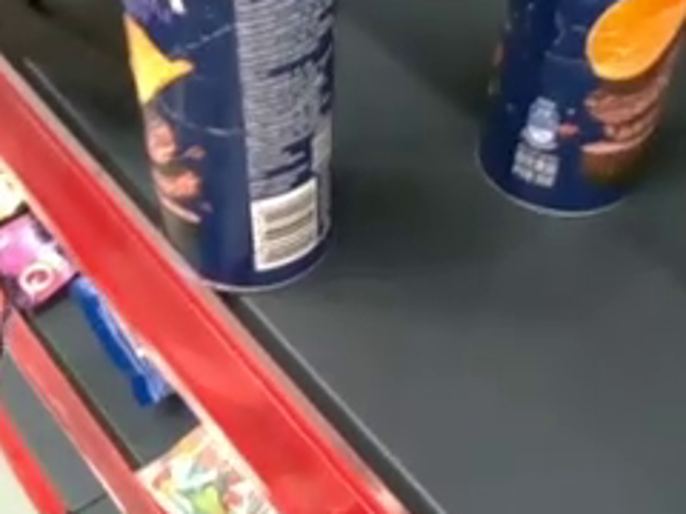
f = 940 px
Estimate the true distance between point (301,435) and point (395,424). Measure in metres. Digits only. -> 0.029
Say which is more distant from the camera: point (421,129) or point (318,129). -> point (421,129)
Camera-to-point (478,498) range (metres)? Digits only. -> 0.267
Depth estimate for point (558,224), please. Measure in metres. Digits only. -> 0.344
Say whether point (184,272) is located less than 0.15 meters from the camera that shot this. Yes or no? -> No
